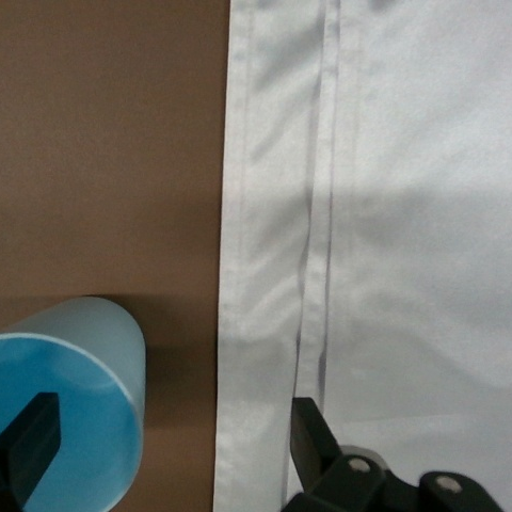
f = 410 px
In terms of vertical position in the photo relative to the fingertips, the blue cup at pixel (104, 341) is further up.
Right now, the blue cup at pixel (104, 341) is 42 mm from the gripper tips.
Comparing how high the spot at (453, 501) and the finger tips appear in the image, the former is lower.
